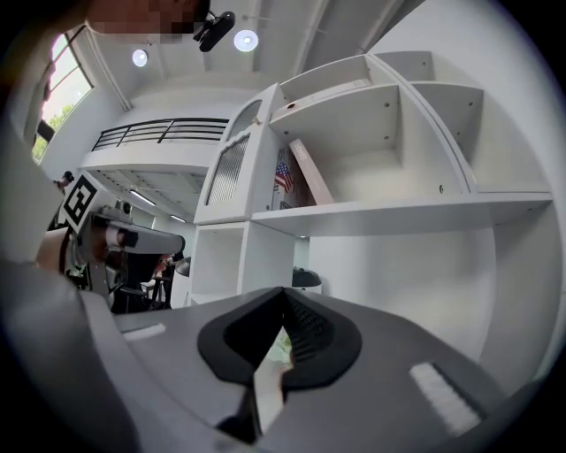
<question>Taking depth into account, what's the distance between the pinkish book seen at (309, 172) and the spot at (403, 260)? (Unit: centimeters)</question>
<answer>67.3 centimetres.</answer>
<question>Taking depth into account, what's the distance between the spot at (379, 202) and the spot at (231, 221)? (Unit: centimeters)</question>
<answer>32.1 centimetres.</answer>
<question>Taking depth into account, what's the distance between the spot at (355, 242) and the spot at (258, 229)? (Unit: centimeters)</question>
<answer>84.2 centimetres.</answer>
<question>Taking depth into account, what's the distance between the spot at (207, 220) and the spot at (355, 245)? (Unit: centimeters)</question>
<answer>94.0 centimetres.</answer>
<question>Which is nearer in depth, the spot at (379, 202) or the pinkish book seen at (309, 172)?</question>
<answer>The spot at (379, 202).</answer>
